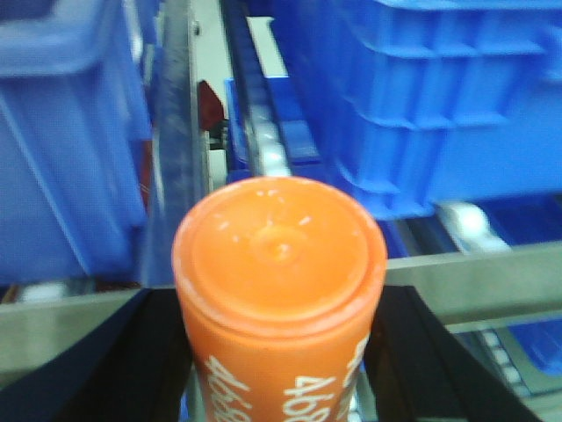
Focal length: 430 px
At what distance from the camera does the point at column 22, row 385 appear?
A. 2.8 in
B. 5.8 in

A

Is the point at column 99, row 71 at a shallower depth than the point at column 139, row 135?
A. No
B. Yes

B

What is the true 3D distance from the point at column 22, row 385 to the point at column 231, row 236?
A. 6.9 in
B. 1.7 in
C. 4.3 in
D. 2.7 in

B

